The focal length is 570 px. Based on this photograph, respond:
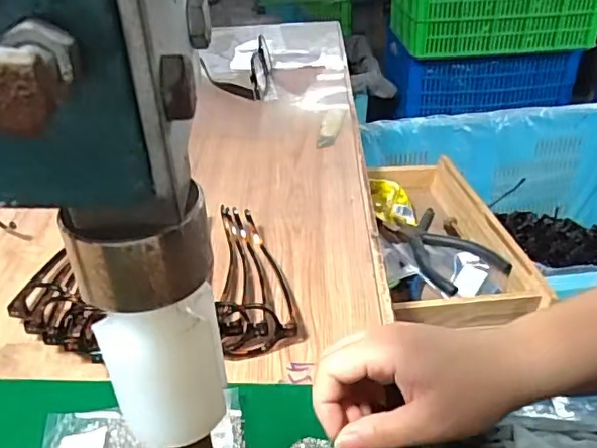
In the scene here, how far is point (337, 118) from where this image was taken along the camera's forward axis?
0.69 m

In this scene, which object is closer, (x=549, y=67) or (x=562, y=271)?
(x=562, y=271)

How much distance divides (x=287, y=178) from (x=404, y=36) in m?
1.61

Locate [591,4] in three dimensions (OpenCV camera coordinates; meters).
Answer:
(0.943, -0.706, 1.847)

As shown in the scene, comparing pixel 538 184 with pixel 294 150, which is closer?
pixel 294 150

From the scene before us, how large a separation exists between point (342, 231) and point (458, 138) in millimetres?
638

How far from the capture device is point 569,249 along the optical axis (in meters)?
1.03

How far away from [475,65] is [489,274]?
5.031ft

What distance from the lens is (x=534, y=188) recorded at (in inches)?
44.21

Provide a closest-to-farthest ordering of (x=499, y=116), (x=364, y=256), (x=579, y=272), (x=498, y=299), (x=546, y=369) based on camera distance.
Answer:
1. (x=546, y=369)
2. (x=364, y=256)
3. (x=498, y=299)
4. (x=579, y=272)
5. (x=499, y=116)

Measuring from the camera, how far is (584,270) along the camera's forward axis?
70.4 centimetres

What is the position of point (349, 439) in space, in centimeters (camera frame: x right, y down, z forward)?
(2.7, 11.6, 30.9)

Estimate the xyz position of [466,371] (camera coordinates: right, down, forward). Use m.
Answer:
(0.089, 0.078, 0.303)

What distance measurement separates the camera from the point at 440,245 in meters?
0.63

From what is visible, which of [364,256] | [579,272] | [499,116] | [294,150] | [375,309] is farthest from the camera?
[499,116]

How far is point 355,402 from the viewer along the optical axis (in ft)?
1.11

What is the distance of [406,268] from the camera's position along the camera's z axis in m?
0.60

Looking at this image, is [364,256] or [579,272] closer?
[364,256]

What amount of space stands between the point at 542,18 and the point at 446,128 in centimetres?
107.5

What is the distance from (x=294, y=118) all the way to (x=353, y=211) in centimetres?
21.0

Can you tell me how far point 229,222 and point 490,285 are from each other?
281 millimetres

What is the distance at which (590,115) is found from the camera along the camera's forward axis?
1059 mm

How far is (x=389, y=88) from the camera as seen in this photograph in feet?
6.38
